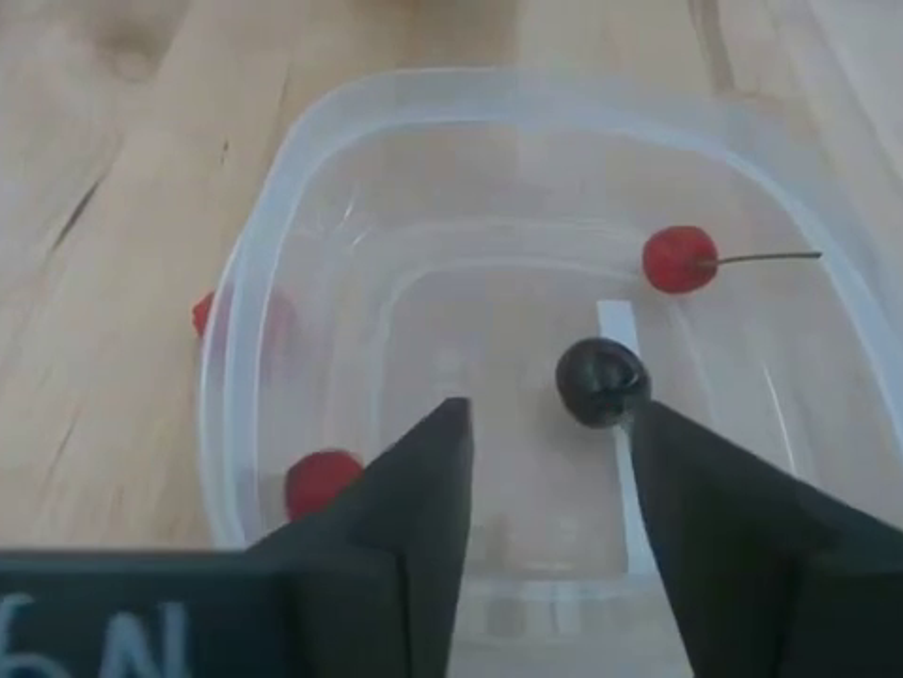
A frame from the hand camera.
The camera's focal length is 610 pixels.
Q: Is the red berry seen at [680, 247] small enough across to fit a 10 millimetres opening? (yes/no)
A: No.
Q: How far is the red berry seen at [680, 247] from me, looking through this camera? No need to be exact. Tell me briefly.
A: About 200 millimetres.
